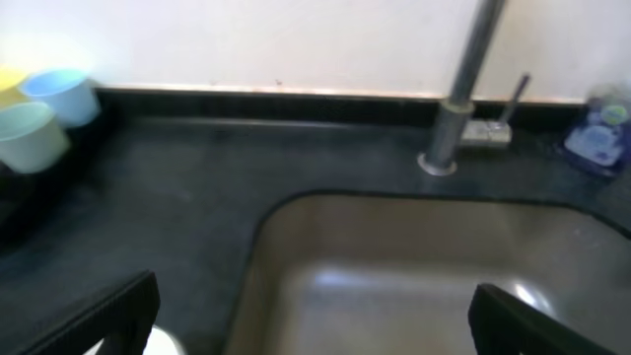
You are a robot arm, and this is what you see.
### If a robot misplaced the white cup at pixel column 162, row 341 onto the tap at pixel column 463, row 89's location, which direction in the image fixes it, right or left?
Left

### If the tap at pixel column 463, row 89 and the white cup at pixel column 162, row 341 were swept rightward together in the camera's view, which of the tap at pixel column 463, row 89 or the white cup at pixel column 162, row 341 would be at the back, liable to be bumped from behind?
The white cup

### If you crop this photo from the top edge downward, is the white cup at pixel column 162, row 341 the last of the two to be cut away, compared with the tap at pixel column 463, row 89?
Yes

